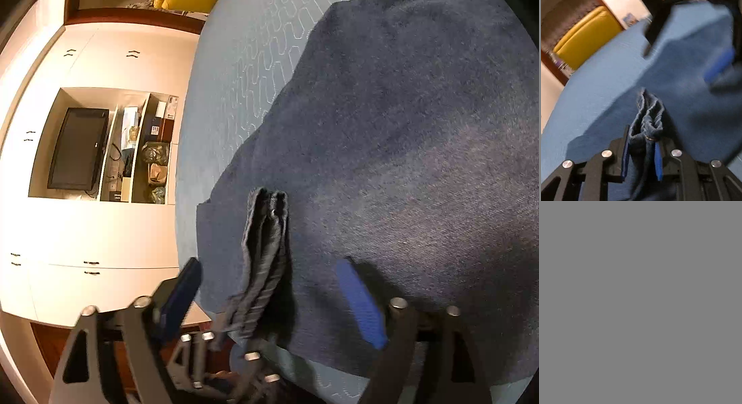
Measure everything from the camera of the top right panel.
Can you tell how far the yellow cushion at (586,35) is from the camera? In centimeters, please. 131.3 centimeters
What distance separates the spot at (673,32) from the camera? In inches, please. 18.0 inches
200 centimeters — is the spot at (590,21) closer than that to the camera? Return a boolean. true
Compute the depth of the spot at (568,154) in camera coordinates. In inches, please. 11.2 inches
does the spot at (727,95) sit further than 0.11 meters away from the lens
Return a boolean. true
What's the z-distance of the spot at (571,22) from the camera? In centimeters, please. 273.8 centimeters
